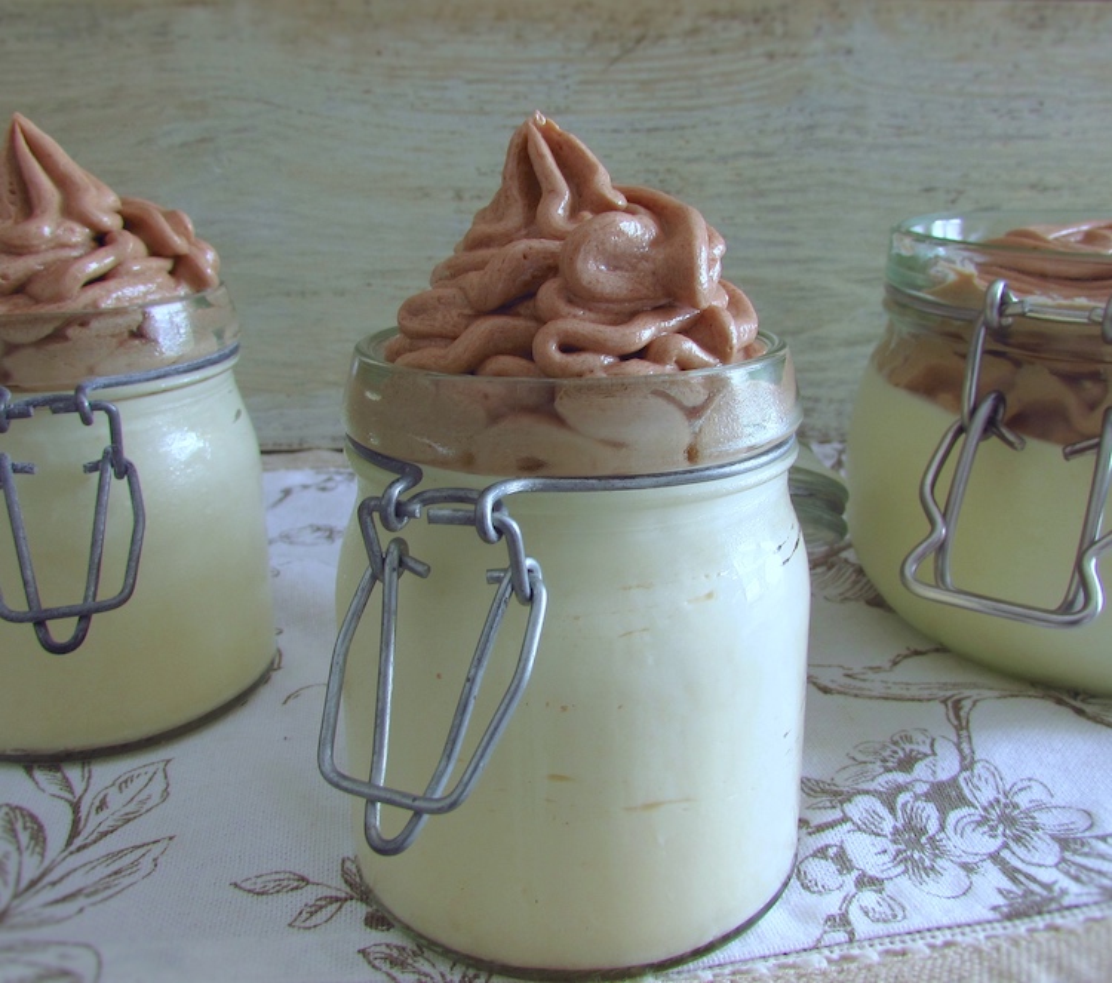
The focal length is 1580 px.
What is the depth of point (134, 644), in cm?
33.9
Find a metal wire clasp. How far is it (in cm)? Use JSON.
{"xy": [484, 650], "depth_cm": 24.3}
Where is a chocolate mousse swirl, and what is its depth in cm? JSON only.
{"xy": [577, 279], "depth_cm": 26.2}
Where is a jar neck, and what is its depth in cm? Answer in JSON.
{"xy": [608, 482], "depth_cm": 25.3}
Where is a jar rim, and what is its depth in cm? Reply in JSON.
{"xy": [570, 417], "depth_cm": 25.2}
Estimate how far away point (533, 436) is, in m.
0.253
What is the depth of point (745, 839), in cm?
27.9
